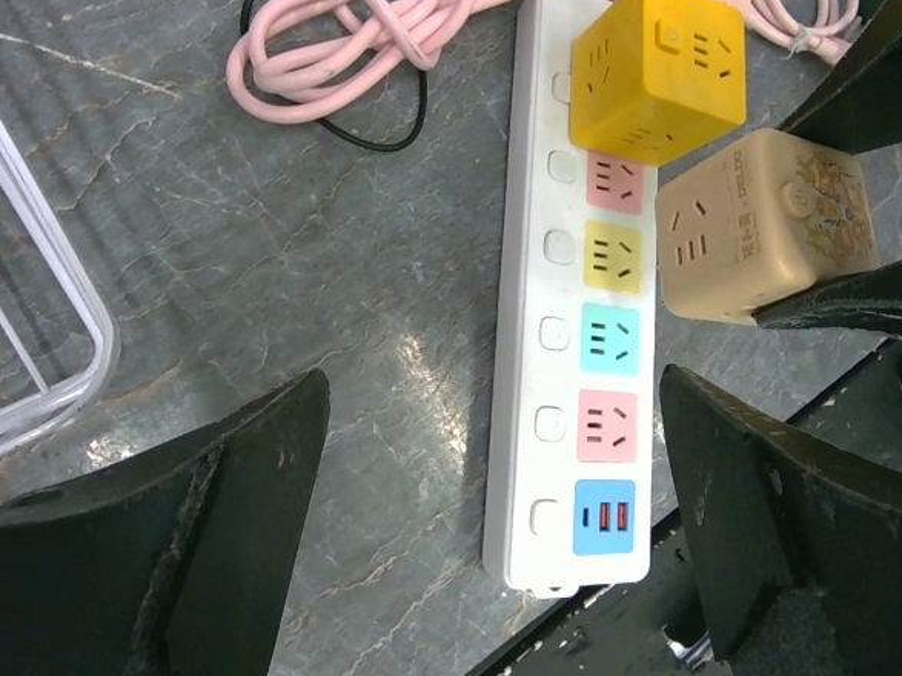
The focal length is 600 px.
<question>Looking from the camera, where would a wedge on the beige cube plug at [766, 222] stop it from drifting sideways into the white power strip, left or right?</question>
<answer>left</answer>
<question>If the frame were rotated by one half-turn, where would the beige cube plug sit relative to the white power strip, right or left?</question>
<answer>left</answer>
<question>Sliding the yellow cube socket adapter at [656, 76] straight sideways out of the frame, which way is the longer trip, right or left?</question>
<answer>left</answer>
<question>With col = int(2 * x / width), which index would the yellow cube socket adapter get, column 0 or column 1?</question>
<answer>column 1</answer>
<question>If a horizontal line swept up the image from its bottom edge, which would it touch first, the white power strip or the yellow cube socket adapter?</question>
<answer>the white power strip</answer>
